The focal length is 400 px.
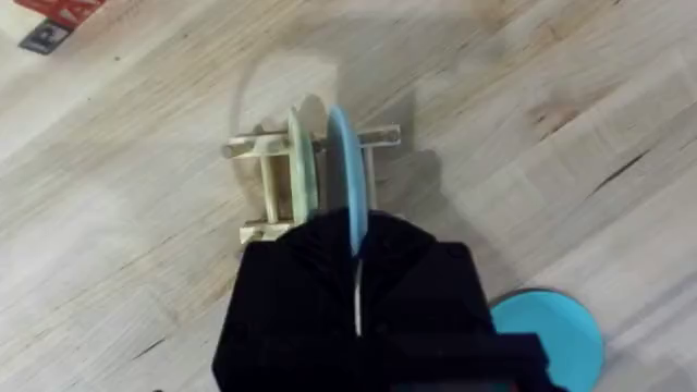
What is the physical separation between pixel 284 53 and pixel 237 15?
0.043 meters

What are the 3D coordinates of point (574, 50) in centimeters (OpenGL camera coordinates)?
(17.1, 10.8, -30.7)

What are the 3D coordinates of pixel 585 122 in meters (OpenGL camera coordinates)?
(0.183, 0.054, -0.314)

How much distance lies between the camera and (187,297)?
12.57 inches

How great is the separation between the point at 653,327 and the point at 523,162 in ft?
0.608

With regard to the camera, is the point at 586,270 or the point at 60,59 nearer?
the point at 60,59

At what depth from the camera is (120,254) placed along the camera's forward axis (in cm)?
31.3

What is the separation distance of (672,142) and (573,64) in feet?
0.341

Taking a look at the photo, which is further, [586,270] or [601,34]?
[586,270]

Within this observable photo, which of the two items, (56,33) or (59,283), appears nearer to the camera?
(56,33)

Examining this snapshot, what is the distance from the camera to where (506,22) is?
0.993ft

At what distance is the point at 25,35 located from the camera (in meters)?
0.264

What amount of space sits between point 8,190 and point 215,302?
0.178 metres

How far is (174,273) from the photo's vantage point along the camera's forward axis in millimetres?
317

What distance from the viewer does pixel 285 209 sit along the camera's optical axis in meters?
0.310

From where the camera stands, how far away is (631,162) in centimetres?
32.0

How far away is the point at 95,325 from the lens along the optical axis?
319mm
